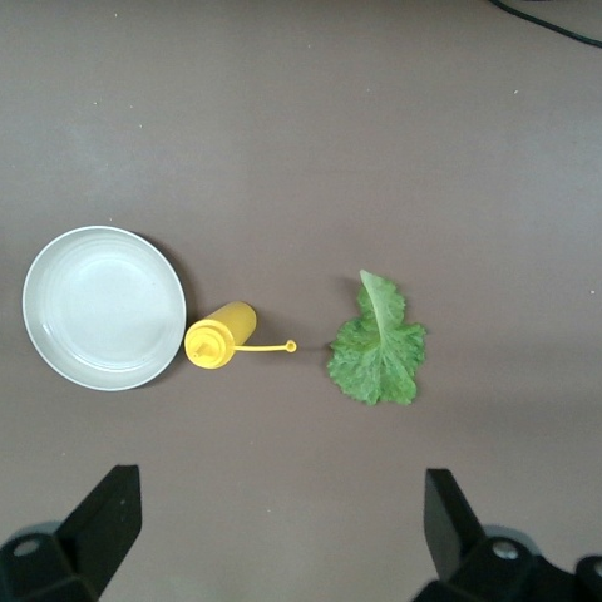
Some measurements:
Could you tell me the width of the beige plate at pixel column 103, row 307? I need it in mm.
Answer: About 197 millimeters
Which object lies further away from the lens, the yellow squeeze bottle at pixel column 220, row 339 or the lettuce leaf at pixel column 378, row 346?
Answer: The lettuce leaf
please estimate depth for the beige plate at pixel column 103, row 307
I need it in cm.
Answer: About 59.3 centimeters
